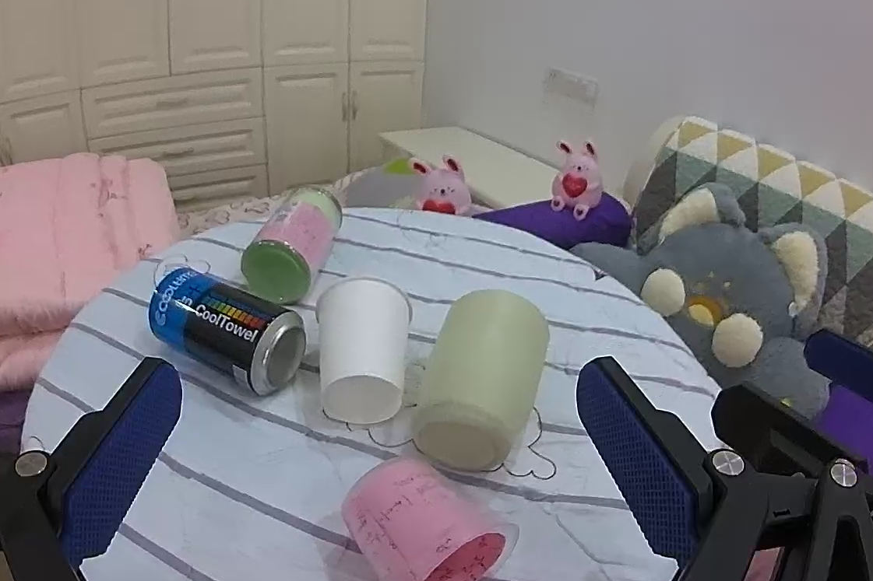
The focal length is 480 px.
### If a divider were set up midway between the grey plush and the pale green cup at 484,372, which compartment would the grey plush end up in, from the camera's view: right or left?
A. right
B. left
A

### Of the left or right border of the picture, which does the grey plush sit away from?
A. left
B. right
A

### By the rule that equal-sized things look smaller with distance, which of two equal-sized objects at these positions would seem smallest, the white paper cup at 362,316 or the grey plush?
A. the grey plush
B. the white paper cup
A

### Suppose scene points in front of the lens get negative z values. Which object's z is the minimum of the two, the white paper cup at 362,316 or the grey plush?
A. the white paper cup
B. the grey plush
B

